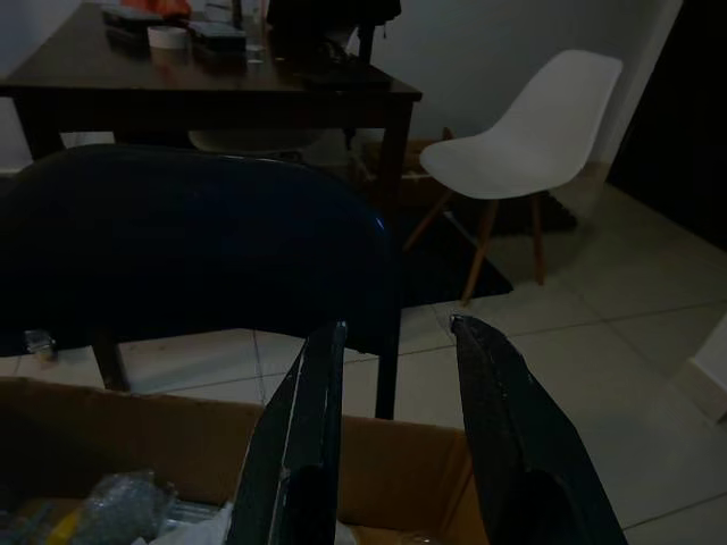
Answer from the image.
Input: Seen from the camera, which is farther off, the surface at (194, 497) or the surface at (459, 303)? Format: JSON
Output: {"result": "surface at (459, 303)"}
Input: Estimate depth: the surface at (180, 518). Measure in m. Format: JSON
Output: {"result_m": 0.429}
Input: What distance is the surface at (69, 499) from the camera at, in m? Format: JSON
Output: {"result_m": 0.439}
Input: Quick check: how far is the surface at (459, 303) from the surface at (194, 497), in m? Format: JSON
Output: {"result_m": 1.077}
Input: How far into the scene is the surface at (228, 195), counting from the camera, in m? Format: JSON
Output: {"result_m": 0.452}
Input: Let me know the depth of the surface at (199, 492). Measure in m. Format: JSON
Output: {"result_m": 0.447}
Input: Determine whether the surface at (260, 165) is located at a distance greater than 0.3m from the camera. Format: JSON
Output: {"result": true}
Input: What is the Euclidean distance between the surface at (260, 165) and the surface at (180, 518), in m? Format: JSON
Output: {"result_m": 0.341}
